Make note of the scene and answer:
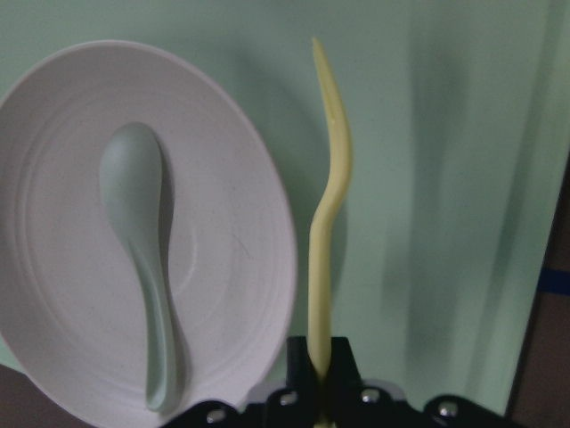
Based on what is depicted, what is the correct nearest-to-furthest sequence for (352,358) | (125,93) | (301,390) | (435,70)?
(301,390)
(352,358)
(435,70)
(125,93)

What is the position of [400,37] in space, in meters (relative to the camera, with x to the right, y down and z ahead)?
(0.049, -0.076, 0.176)

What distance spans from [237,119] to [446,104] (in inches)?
3.57

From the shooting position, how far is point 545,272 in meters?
0.168

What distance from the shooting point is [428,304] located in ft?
0.607

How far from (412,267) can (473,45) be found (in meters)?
0.097

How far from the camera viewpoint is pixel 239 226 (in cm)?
20.7

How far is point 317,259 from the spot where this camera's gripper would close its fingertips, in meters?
0.042

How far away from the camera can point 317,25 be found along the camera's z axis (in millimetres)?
187

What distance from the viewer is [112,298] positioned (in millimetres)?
241

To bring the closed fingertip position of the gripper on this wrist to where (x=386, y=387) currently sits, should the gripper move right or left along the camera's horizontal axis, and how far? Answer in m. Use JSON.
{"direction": "right", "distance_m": 0.019}

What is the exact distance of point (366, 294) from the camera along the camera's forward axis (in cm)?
19.5

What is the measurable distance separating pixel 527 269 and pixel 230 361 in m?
0.143

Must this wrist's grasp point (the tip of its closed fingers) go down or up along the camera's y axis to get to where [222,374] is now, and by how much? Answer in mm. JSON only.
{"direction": "down", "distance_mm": 23}

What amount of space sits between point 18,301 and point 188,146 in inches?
5.61

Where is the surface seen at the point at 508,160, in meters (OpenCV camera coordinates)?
(0.090, -0.023, 0.168)

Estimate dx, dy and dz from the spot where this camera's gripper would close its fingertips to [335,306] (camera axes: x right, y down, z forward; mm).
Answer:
(12, -14, 40)

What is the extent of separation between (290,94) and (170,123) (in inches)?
2.54

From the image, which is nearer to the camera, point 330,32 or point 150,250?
point 330,32

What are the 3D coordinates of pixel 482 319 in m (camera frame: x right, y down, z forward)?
(0.084, 0.045, 0.177)

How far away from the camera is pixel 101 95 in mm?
221

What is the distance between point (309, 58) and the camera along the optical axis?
19.0cm

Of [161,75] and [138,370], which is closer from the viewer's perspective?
[161,75]

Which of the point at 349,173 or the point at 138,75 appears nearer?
the point at 349,173

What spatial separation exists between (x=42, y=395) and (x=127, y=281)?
11.3 centimetres

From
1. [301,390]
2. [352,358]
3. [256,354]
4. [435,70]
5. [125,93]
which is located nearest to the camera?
[301,390]

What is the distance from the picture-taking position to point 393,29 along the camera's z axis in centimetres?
17.7
